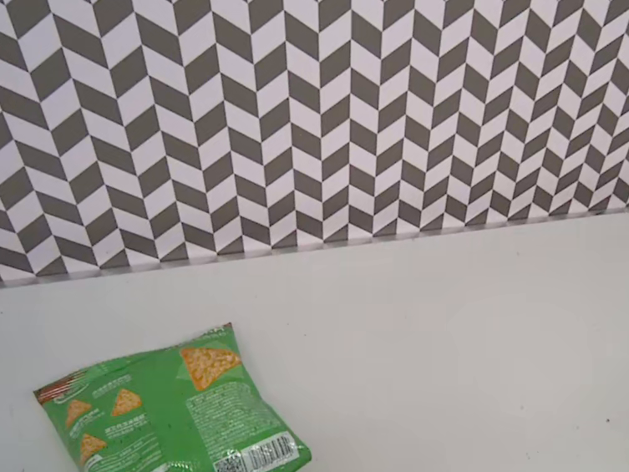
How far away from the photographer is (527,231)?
57.6cm

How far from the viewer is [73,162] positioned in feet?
1.55

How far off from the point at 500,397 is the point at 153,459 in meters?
0.25

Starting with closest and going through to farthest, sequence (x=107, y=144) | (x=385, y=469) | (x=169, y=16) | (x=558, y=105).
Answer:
(x=385, y=469) → (x=169, y=16) → (x=107, y=144) → (x=558, y=105)

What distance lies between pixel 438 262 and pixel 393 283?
0.191ft

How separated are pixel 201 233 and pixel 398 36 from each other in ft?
0.77

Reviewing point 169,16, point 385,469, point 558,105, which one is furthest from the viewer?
point 558,105

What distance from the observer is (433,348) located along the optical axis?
449mm

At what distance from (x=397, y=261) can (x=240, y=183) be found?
0.525 ft

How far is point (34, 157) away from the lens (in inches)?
18.39

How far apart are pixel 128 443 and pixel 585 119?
1.573 feet

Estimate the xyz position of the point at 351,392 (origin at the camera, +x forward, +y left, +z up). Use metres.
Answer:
(0.416, -0.031, -0.114)

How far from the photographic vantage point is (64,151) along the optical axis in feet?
1.54

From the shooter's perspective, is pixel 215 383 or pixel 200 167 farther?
pixel 200 167

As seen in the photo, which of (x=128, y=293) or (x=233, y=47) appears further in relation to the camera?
(x=128, y=293)

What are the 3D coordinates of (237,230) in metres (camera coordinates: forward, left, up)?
(0.535, 0.066, 0.000)

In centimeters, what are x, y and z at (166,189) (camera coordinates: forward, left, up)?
(50.0, 12.0, 3.2)

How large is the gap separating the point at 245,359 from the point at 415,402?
0.448ft

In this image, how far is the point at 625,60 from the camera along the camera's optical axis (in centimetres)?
50.8

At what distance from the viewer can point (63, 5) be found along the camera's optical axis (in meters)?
0.42

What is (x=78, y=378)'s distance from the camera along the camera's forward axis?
0.40 metres

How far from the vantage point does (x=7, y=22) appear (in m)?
0.42

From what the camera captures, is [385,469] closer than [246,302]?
Yes
